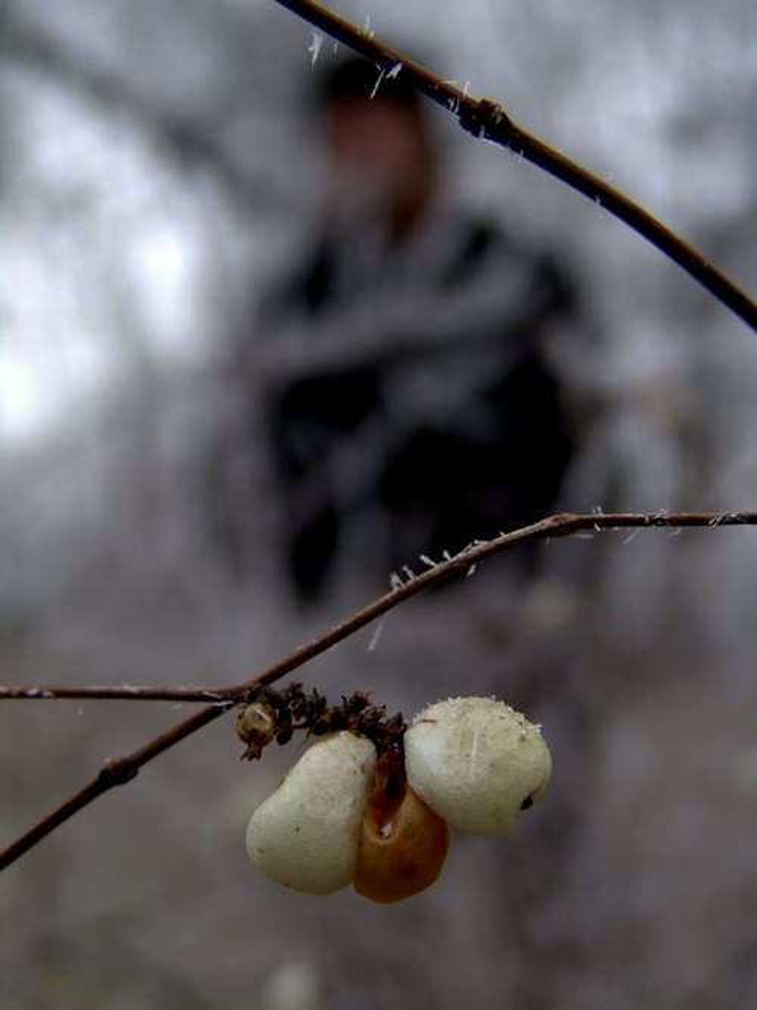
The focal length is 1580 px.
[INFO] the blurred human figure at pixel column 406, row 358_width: 0.46 m
